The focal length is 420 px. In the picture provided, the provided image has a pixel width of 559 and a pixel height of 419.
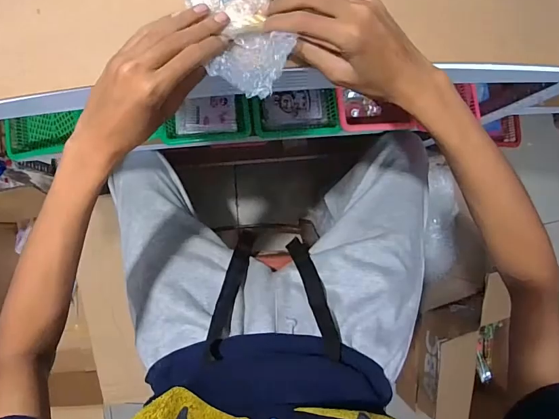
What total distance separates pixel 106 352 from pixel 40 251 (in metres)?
0.537

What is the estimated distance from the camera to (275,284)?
56.7cm

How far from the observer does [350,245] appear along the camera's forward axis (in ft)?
1.934

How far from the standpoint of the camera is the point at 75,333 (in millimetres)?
1035

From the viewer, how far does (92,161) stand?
320 millimetres

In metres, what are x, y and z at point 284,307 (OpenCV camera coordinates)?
(0.010, 0.127, 0.535)

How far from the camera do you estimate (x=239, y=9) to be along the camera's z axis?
12.96 inches

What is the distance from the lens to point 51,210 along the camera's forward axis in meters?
0.319

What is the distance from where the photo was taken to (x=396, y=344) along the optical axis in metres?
0.552

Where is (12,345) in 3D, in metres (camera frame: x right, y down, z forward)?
(-0.227, 0.130, 0.302)

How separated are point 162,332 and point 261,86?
358 millimetres

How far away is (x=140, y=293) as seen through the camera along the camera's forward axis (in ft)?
1.775

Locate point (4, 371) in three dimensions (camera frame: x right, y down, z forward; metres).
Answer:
(-0.232, 0.154, 0.293)

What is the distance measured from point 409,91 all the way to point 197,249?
0.360m

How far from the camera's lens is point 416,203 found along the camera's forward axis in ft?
2.113

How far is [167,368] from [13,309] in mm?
231
